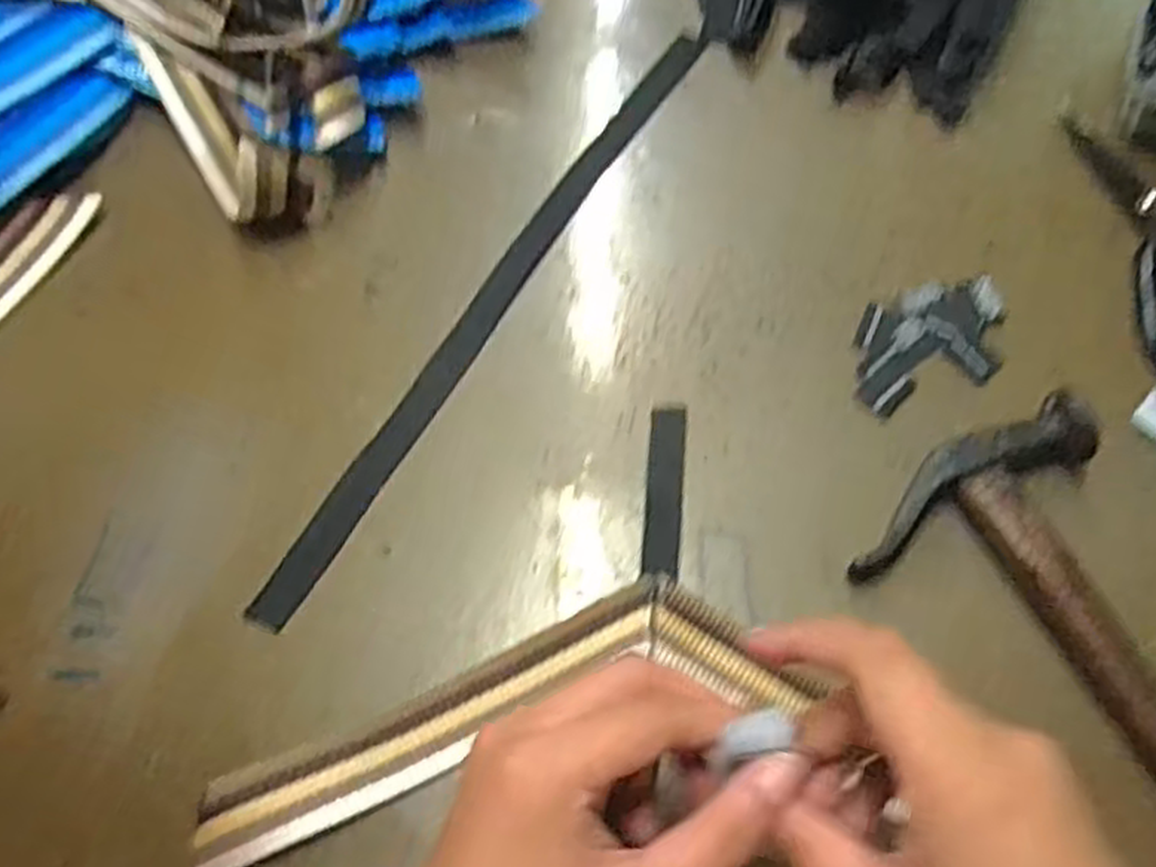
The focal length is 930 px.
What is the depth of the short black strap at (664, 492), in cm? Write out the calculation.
Endpoints: (671, 405), (658, 573)
Actual size ≈ 7.2 cm
Size in pixels = sqrt((671 - 658)^2 + (573 - 405)^2) = 169 px
Depth = focal length * actual size / size in pixels = 930 * 7.2 / 169 = 39.6 cm
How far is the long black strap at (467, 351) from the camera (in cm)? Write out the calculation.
Endpoints: (687, 37), (258, 627)
Actual size ≈ 33.9 cm
Size in pixels = sqrt((687 - 258)^2 + (627 - 37)^2) = 729 px
Depth = focal length * actual size / size in pixels = 930 * 33.9 / 729 = 43.2 cm
